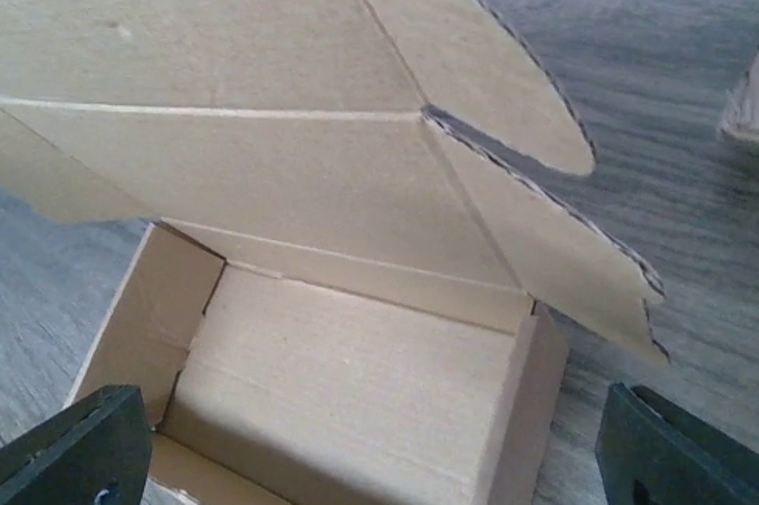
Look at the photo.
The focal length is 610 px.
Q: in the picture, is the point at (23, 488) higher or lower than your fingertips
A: lower
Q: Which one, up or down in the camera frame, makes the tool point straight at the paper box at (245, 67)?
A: up
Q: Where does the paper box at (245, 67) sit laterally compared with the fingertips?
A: left: 0.025 m
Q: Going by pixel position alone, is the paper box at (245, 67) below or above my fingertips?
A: above
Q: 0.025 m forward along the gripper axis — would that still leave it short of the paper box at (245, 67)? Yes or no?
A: yes
